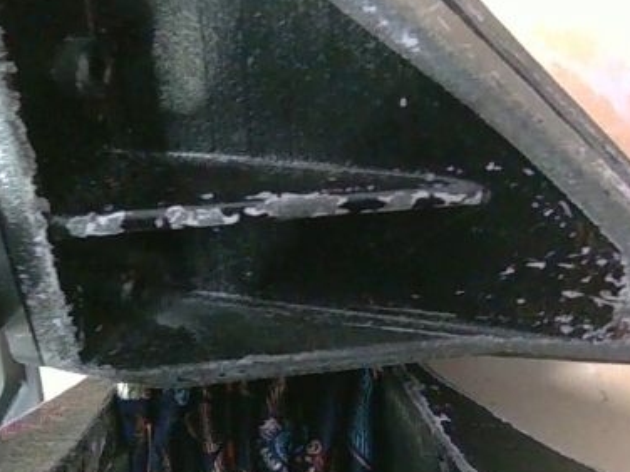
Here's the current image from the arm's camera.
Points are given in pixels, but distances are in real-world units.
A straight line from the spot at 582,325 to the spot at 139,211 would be five centimetres long.
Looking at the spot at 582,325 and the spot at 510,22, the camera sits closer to the spot at 582,325.
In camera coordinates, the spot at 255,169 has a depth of eight centimetres.
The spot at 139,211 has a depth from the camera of eight centimetres.
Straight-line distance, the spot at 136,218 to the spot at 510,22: nine centimetres.
